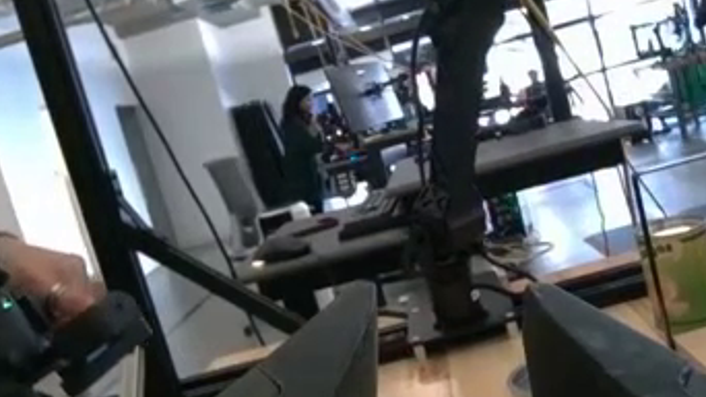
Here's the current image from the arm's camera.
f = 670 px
In this image, the depth of the point at column 321, row 278 is roughly 118.1 centimeters.
The distance from the camera to the point at column 157, row 342 comes out to 79.0 centimeters.
Comparing the point at column 285, row 40 and the point at column 459, row 54, the smaller distance from the camera belongs to the point at column 459, row 54.
Of the two, the point at column 364, row 9 and the point at column 568, row 160, the farther is the point at column 364, row 9.
The point at column 570, row 269 has a depth from the camera of 86.4 centimeters.
